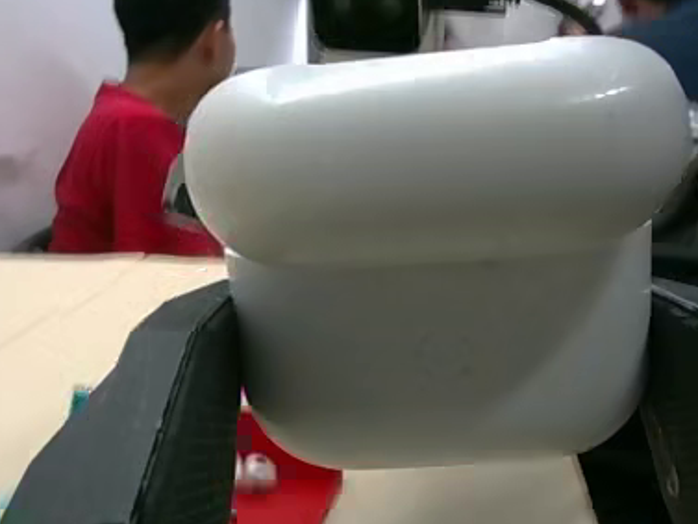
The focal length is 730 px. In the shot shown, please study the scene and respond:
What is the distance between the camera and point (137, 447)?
63mm

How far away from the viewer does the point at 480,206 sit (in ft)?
0.25

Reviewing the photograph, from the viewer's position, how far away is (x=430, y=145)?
2.93 inches

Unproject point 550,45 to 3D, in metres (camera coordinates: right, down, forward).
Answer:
(0.022, -0.024, 0.079)

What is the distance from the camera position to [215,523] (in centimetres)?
8.0

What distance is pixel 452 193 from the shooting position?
0.247ft

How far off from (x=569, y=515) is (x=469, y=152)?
328mm

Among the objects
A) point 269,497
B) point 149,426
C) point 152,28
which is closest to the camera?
point 149,426

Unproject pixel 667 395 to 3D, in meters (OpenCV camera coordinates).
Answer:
(0.038, 0.016, 0.087)

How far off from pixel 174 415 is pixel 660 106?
0.06 m

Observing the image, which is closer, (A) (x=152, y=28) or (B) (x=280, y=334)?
(B) (x=280, y=334)

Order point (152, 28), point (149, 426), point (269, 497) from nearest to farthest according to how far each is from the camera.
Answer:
point (149, 426) → point (269, 497) → point (152, 28)

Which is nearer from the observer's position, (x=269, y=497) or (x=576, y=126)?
(x=576, y=126)

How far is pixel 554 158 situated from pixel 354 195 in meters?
0.02

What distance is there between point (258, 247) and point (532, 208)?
30mm

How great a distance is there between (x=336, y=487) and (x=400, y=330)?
30.0 cm

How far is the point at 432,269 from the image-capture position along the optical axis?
0.08 meters

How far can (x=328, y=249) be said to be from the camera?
8.1 centimetres

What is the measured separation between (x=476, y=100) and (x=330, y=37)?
19.9 cm

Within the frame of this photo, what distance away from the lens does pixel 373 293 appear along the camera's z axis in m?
0.09

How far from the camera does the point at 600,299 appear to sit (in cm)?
8.3

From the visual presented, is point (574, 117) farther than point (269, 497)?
No

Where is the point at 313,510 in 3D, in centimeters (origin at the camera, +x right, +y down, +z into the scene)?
(-1.7, 11.8, 34.8)
